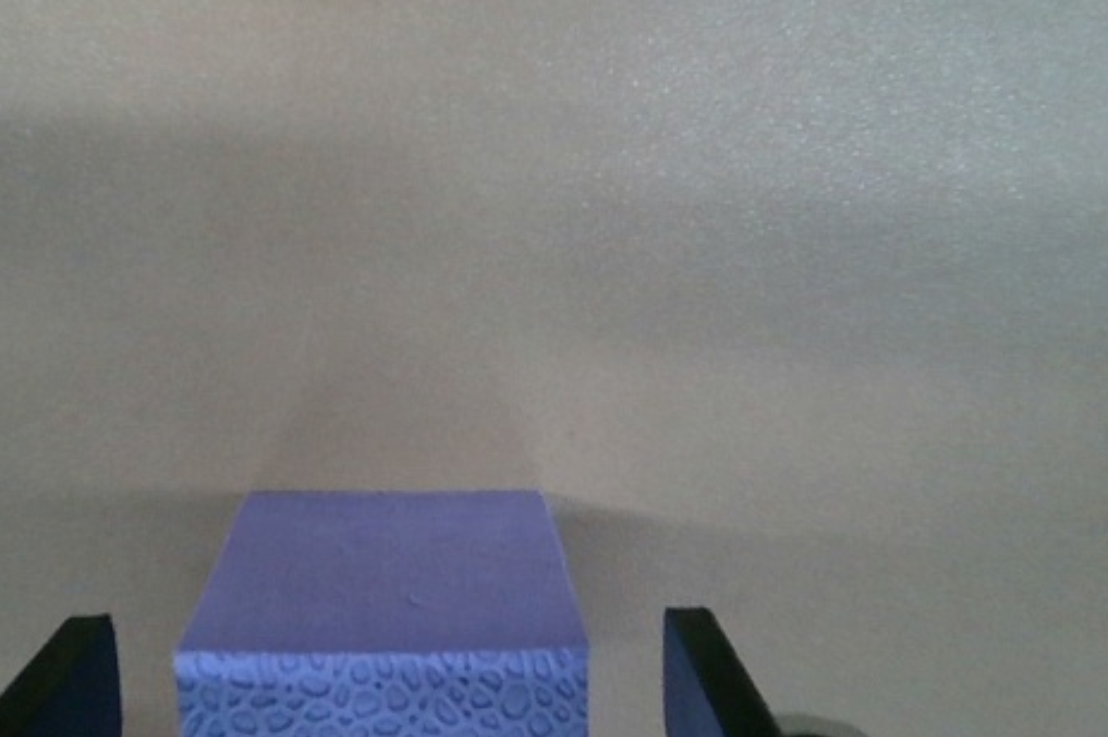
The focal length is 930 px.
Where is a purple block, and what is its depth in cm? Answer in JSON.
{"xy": [381, 673], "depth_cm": 12.8}
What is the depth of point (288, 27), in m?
0.172
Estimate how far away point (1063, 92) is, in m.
0.178
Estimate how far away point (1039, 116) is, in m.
0.179
